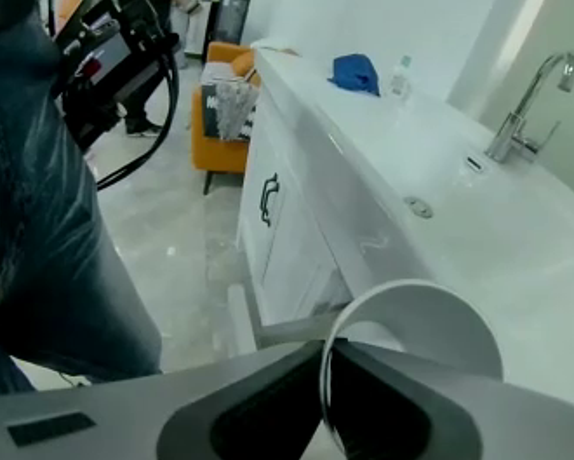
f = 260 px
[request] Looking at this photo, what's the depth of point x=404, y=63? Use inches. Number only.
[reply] 24.7
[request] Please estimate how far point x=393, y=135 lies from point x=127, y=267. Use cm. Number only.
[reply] 103.8
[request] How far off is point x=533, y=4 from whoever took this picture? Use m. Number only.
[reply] 0.379
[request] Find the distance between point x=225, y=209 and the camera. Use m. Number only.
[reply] 1.317
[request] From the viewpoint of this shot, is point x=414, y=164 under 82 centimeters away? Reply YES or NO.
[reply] YES.
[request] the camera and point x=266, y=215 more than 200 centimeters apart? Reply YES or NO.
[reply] NO.
